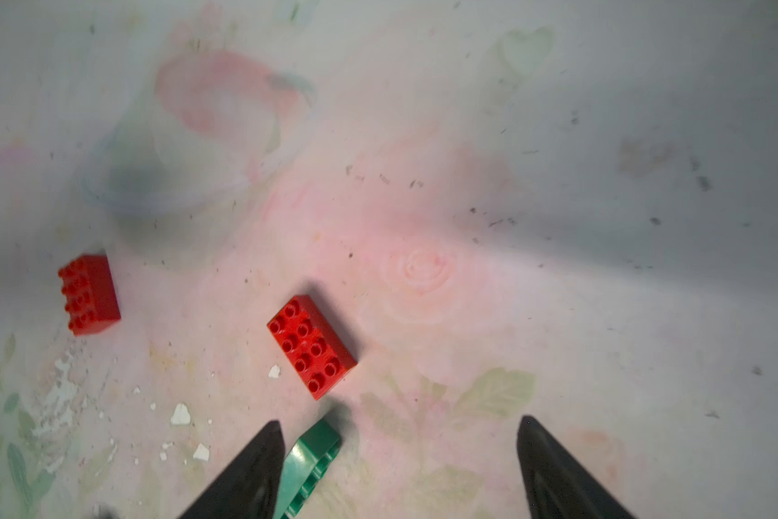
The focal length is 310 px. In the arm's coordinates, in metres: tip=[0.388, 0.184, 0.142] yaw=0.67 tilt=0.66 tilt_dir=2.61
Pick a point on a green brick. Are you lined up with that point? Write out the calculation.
Green brick: pixel (310, 469)
Spot straight below the gripper: (442, 362)
Error right in the picture ~ -0.084 m
Error up in the picture ~ -0.062 m
Picture right, in the arm's axes = (cos(yaw), sin(yaw)) = (cos(0.67), sin(0.67)) = (0.784, 0.621)
Picture up, in the arm's axes = (-sin(yaw), cos(yaw)) = (-0.621, 0.784)
Move = error right * picture right + error up * picture up = -0.084 * (0.784, 0.621) + (-0.062) * (-0.621, 0.784) = (-0.027, -0.101) m
Target = tip + move = (0.388, 0.184) + (-0.027, -0.101) = (0.361, 0.083) m
Length of the move = sqrt((-0.027)**2 + (-0.101)**2) = 0.105 m
Lined up (within 0.02 m)? 0.105 >= 0.02, so no
